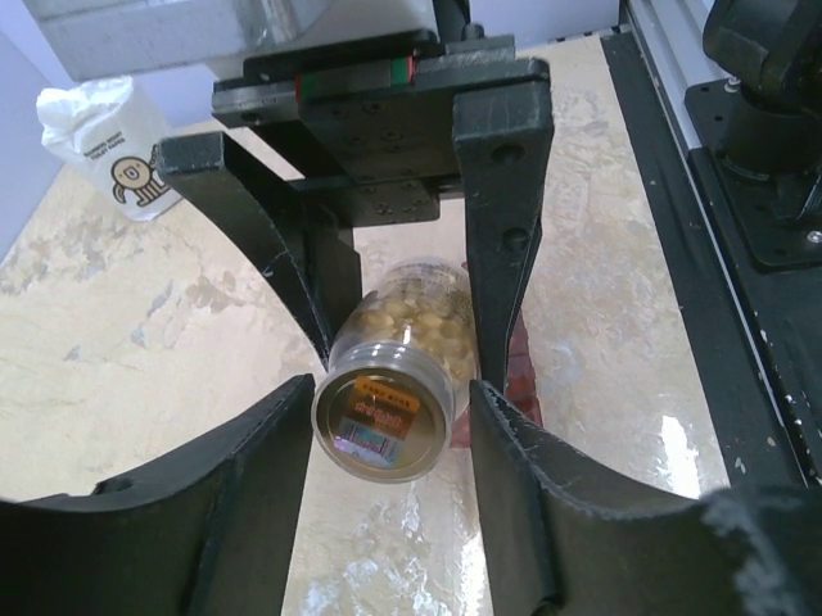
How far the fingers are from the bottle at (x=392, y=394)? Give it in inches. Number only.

0.5

